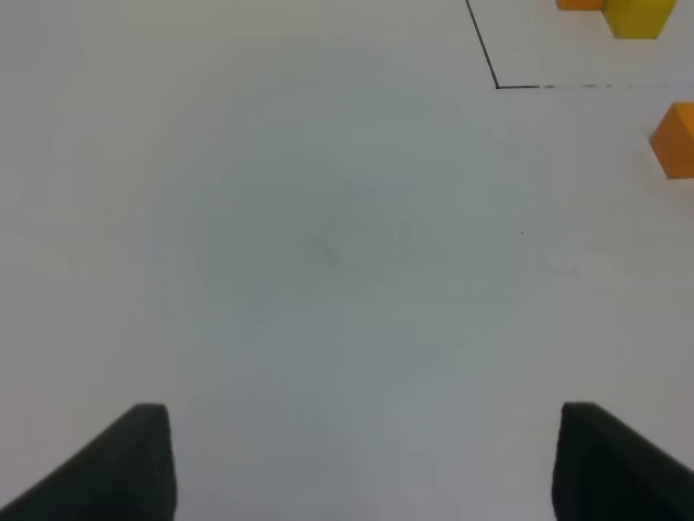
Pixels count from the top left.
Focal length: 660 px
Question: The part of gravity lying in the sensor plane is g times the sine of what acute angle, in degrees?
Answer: 35

